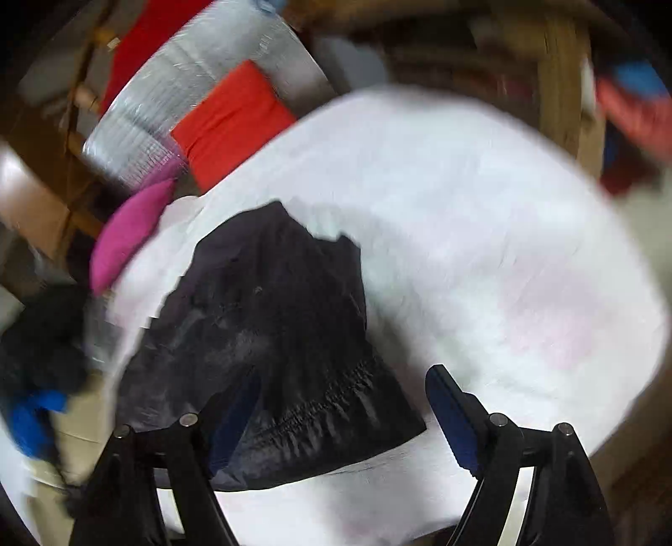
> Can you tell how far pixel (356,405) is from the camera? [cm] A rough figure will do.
14 cm.
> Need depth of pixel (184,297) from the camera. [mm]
309 mm.
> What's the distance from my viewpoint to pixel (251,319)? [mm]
203 mm.
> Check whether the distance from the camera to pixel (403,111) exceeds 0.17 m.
Yep.
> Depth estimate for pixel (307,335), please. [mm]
170 mm.
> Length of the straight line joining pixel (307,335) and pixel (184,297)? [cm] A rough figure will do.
24 cm.
